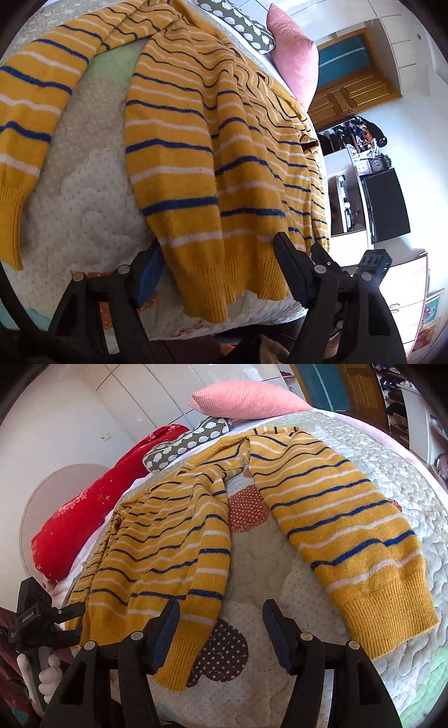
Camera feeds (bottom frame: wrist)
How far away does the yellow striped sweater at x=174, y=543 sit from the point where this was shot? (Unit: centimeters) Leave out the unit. 21.1
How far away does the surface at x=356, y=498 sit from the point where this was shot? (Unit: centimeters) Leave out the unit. 12.0
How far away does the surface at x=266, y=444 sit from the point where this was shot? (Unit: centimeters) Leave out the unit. 24.0
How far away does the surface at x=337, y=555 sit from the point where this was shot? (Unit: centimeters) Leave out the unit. 10.4
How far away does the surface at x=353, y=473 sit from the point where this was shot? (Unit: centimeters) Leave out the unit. 13.5
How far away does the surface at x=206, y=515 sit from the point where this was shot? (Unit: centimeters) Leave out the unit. 18.5
